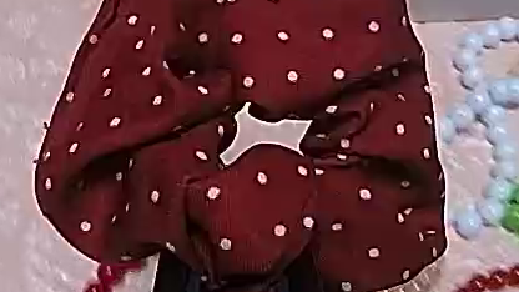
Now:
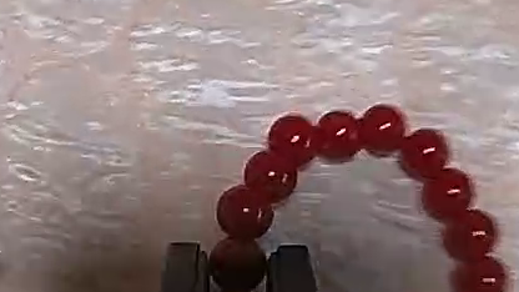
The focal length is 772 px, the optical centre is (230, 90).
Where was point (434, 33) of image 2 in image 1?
hidden
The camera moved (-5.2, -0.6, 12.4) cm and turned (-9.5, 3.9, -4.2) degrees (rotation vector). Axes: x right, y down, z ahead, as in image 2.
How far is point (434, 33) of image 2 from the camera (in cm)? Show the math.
Match in image 1: hidden, so can't triangulate
Estimated depth: about 16.1 cm
